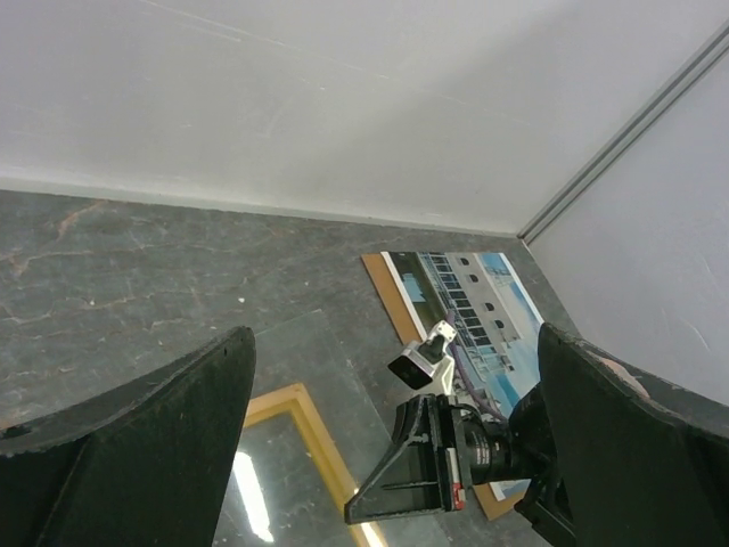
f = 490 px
I'd like the distance from the camera to the spot at (x=283, y=426). A rough figure will do. Answer: 537 millimeters.
Which is the more distant of the spot at (x=205, y=152) and the spot at (x=177, y=33)? Answer: The spot at (x=205, y=152).
When you look at this picture and think about how far things are from the camera, which would you say is nearer, the spot at (x=648, y=52) or the spot at (x=566, y=147)? Answer: The spot at (x=648, y=52).
Tell me how far into the scene the spot at (x=191, y=266) sits, measured from the camera. A rough figure will do. Answer: 613 millimeters.
